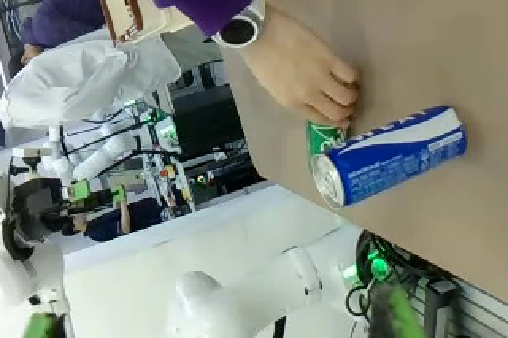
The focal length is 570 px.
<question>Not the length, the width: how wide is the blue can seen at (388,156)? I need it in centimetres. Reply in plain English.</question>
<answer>The blue can seen at (388,156) is roughly 4.9 cm across.</answer>
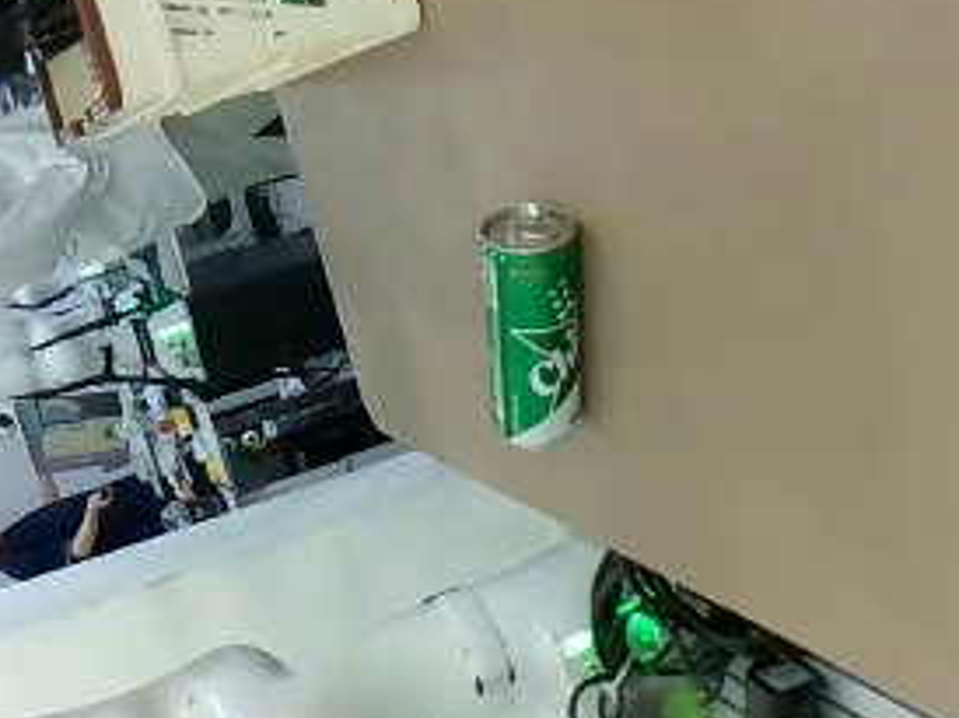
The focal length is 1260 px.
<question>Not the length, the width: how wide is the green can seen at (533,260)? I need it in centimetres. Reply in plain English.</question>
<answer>The green can seen at (533,260) is roughly 5.0 cm across.</answer>
